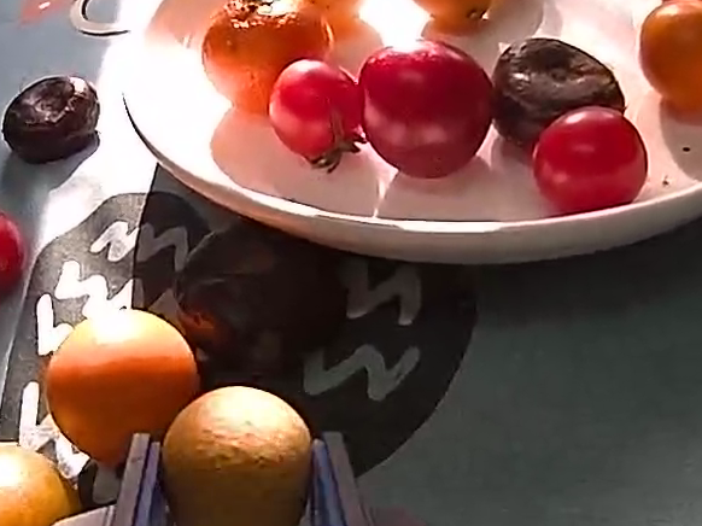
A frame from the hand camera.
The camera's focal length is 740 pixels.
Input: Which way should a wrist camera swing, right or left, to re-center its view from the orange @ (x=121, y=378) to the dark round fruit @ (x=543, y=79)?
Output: right
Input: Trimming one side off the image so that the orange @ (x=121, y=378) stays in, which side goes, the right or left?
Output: right
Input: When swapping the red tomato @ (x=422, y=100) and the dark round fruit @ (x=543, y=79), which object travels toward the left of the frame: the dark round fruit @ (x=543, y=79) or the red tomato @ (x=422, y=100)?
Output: the dark round fruit
